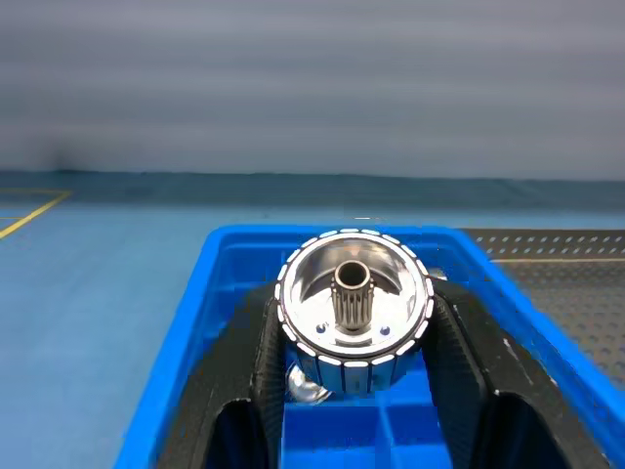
The roller is roughly 0.033 m across.
The roller is at a depth of 0.077 m.
